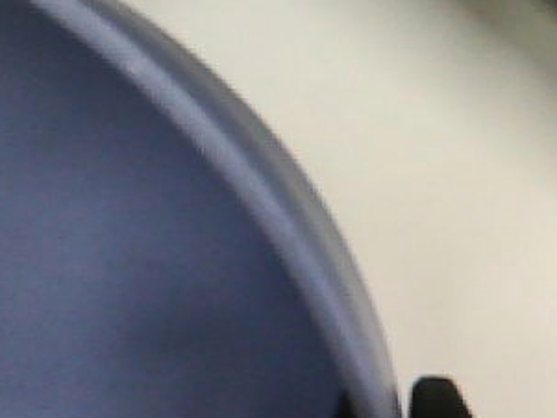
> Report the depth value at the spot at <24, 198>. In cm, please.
Roughly 14.9 centimeters.
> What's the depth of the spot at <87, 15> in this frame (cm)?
11.4 centimeters, roughly.
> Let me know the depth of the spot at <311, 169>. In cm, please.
It's about 37.3 centimeters away.
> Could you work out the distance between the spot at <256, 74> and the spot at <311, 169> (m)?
approx 0.050 meters
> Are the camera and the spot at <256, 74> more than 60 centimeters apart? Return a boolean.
False
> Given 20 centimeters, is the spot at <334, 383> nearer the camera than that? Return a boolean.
True
